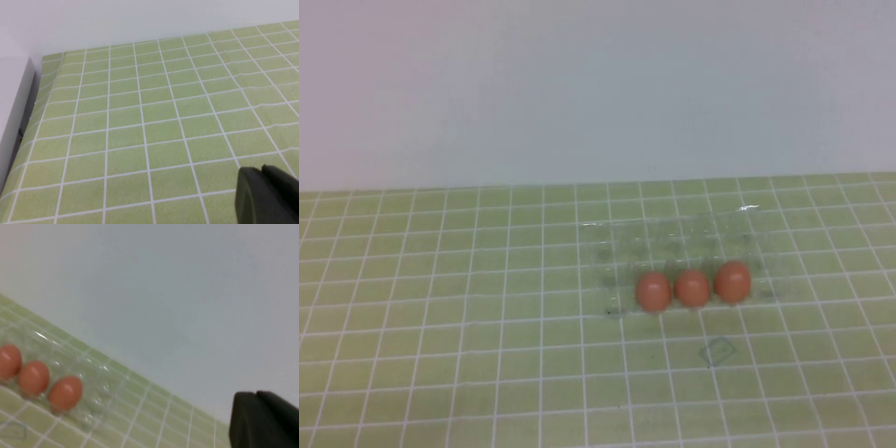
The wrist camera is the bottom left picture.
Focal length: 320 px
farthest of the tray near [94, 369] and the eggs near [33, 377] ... tray
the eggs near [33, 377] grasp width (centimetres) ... 4.5
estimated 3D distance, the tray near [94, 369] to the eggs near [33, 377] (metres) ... 0.168
